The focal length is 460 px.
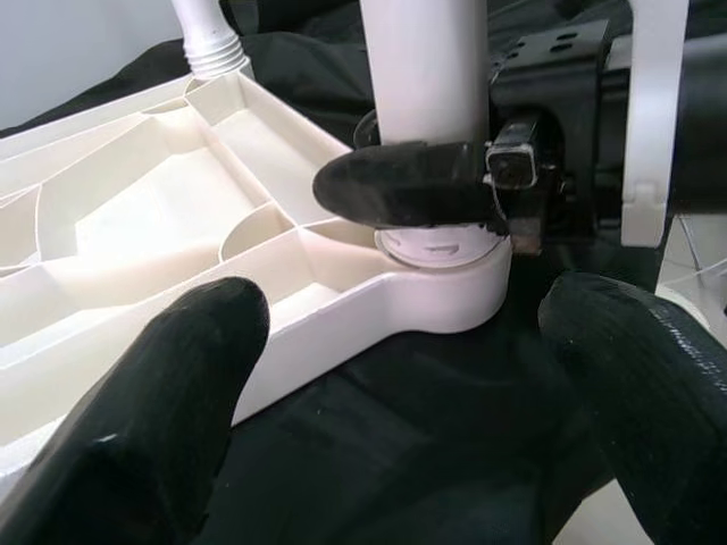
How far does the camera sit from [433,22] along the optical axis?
90 millimetres

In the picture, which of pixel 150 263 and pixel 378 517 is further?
pixel 150 263

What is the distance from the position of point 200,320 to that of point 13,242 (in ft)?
0.573

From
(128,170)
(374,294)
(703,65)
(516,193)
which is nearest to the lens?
(703,65)

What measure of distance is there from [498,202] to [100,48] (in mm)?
516

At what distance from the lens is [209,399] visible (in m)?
0.068

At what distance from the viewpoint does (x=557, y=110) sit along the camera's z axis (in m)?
0.097

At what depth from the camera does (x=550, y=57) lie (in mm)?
97

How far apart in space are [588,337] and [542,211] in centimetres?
3.5

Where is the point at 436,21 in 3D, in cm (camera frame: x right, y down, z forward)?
(1.3, -5.0, 9.0)

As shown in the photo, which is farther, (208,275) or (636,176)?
(208,275)

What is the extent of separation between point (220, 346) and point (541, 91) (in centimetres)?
8.1

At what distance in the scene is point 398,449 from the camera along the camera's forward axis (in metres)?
0.121

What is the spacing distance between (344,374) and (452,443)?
0.120ft

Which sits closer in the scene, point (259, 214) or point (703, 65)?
point (703, 65)

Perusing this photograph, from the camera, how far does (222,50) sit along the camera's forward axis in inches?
10.52

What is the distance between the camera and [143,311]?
0.131 metres

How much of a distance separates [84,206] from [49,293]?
0.246 ft

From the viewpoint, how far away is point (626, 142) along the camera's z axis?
0.088 m

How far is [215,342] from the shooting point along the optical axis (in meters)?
0.072

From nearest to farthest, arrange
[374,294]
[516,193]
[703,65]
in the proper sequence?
[703,65]
[516,193]
[374,294]

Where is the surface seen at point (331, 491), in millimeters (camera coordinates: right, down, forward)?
(-9, 54, 116)

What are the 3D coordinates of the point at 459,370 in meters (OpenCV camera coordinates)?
(0.026, 0.028, 0.134)
